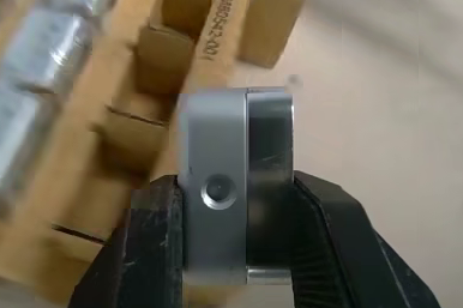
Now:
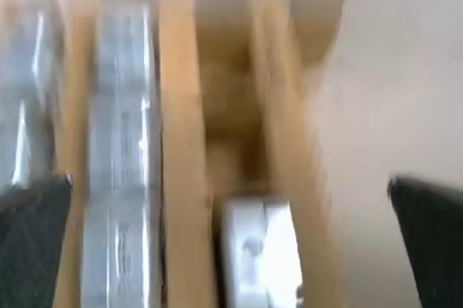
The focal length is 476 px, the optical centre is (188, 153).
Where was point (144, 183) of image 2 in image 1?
[42, 86]
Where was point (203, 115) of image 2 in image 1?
[131, 58]
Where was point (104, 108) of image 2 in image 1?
[39, 17]
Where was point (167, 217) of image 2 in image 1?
[51, 124]
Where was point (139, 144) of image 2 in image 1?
[53, 54]
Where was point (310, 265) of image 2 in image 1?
hidden
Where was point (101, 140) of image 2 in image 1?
[22, 40]
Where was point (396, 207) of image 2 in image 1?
on the gripper
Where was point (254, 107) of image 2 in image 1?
[179, 69]
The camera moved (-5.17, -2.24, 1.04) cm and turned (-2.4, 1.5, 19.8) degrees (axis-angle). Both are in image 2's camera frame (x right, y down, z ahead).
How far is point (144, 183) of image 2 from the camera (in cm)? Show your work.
Match in image 1: (42, 86)
Lens distortion: small
Corrected for the turn = (42, 86) rotated by (2.4, -1.5, -19.8) degrees = (10, 122)
Disparity in x = 10 - 144 = -134 px
Pixels from centre = 10 - 188 = -178 px
Depth = (focal length × move right - pixels from centre × move ahead) / disparity = (476 × (-5.17) - (-178) × 1.04) / (-134) = (-2460.92 - (-185.12)) / (-134) = -2275.8 / (-134) = 17.0 cm
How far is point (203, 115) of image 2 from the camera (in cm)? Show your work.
Match in image 1: (131, 58)
Lens distortion: small
Corrected for the turn = (131, 58) rotated by (2.4, -1.5, -19.8) degrees = (85, 65)
Disparity in x = 85 - 203 = -118 px
Pixels from centre = 85 - 188 = -103 px
Depth = (focal length × move right - pixels from centre × move ahead) / disparity = (476 × (-5.17) - (-103) × 1.04) / (-118) = (-2460.92 - (-107.12)) / (-118) = -2353.8 / (-118) = 19.9 cm
